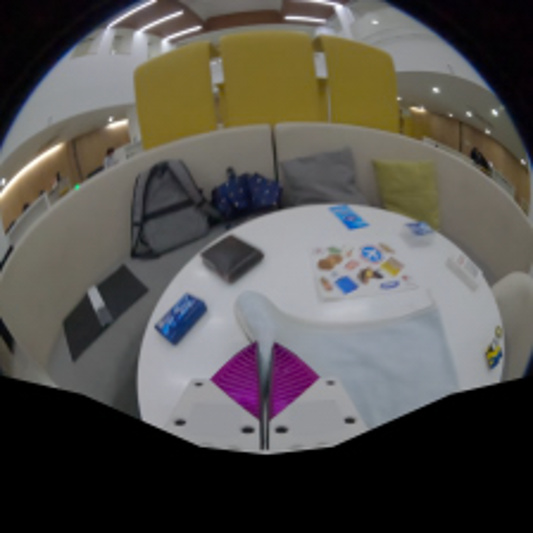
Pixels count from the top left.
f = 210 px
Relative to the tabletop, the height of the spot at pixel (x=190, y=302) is 0.9 inches.
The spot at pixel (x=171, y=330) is 0.9 inches above the tabletop.
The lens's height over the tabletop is 11.3 inches.
